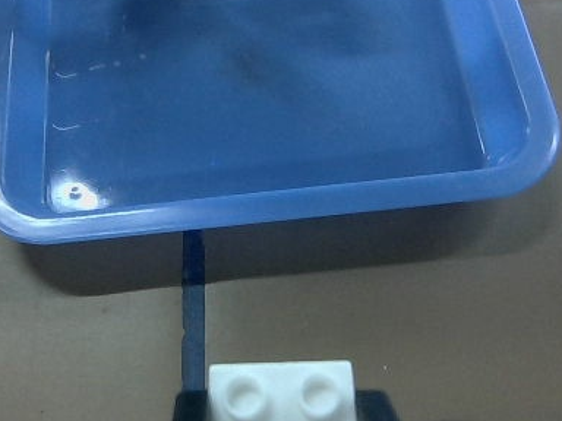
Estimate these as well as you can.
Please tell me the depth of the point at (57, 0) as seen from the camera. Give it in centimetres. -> The point at (57, 0) sits about 37.8 cm away.
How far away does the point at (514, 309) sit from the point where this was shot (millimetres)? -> Estimated at 307 mm.
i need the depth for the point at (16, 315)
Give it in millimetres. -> Approximately 305 mm.
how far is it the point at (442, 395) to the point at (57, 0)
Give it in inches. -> Close to 11.4 in.
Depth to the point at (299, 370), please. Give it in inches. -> It's roughly 6.0 in from the lens.
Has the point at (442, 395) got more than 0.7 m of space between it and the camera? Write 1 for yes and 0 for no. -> 0
